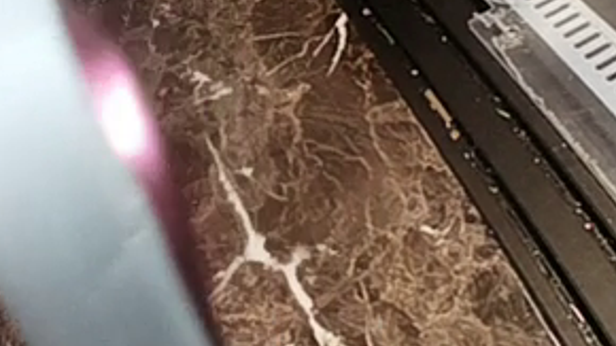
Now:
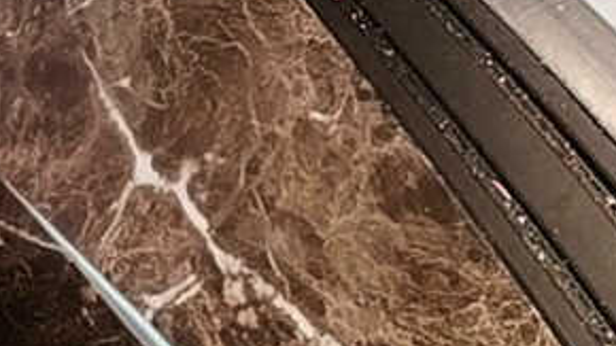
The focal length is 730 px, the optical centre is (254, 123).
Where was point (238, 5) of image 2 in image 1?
[366, 127]
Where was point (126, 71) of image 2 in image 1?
[249, 162]
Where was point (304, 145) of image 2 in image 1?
[412, 251]
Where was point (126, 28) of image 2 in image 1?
[254, 126]
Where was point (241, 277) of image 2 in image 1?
out of view
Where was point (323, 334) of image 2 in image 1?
out of view
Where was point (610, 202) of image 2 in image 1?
out of view
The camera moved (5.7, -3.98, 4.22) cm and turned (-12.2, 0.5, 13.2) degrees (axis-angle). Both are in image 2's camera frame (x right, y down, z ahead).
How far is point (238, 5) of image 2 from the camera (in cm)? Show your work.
Same point in image 1: (366, 127)
Lens distortion: small
Without the rotation = (366, 127) rotated by (12.2, -0.5, -13.2) degrees = (342, -55)
Shift in x = 342 - 238 = 104 px
Pixels from centre = 342 - 254 = 88 px
Depth = (focal length * move right - pixels from centre * move ahead) / shift = (730 * 5.7 - 88 * 4.22) / 104 = (4161 - 371.36) / 104 = 3789.64 / 104 = 36.4 cm
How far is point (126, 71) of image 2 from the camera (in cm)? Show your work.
Same point in image 1: (249, 162)
Lens distortion: small
Without the rotation = (249, 162) rotated by (12.2, -0.5, -13.2) degrees = (234, 8)
Shift in x = 234 - 126 = 108 px
Pixels from centre = 234 - 254 = -20 px
Depth = (focal length * move right - pixels from centre * move ahead) / shift = (730 * 5.7 - (-20) * 4.22) / 108 = (4161 - (-84.4)) / 108 = 4245.4 / 108 = 39.3 cm
